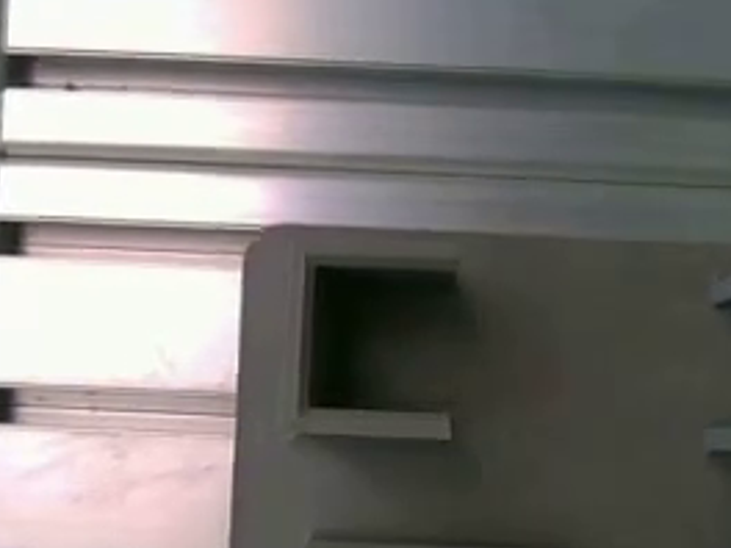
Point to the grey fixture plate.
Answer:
(671,513)

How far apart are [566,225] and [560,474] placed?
0.059 m

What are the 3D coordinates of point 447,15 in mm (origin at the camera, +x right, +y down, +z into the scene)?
(20, -61, 268)

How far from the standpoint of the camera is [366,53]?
0.878 ft

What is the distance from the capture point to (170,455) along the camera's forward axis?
25.7cm

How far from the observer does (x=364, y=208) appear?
26.4 cm

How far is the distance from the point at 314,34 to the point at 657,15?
0.269ft

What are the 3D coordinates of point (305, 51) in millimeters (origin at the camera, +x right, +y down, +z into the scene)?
(-14, -52, 268)

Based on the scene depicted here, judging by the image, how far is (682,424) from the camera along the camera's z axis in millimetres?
248

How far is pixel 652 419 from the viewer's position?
24.8 cm

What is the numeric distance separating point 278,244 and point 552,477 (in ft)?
0.270

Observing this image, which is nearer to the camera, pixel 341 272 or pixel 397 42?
pixel 341 272

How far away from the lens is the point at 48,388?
26.2 centimetres

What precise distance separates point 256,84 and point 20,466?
0.350 feet

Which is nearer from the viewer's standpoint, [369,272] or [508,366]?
[369,272]

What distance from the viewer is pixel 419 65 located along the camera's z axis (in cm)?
26.7

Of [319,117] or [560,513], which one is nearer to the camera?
[560,513]

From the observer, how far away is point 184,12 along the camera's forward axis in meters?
0.270
